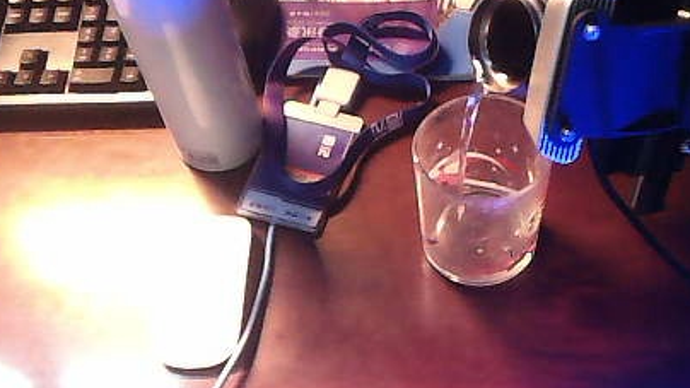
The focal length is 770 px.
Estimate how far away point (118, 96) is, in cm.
57.2
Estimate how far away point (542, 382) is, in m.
0.458
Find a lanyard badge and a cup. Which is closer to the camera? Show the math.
Lanyard badge: pixel (313, 142), depth ≈ 55.3 cm
Cup: pixel (480, 211), depth ≈ 42.7 cm
Depths: 42.7 < 55.3
Closer: cup
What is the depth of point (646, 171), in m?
0.410
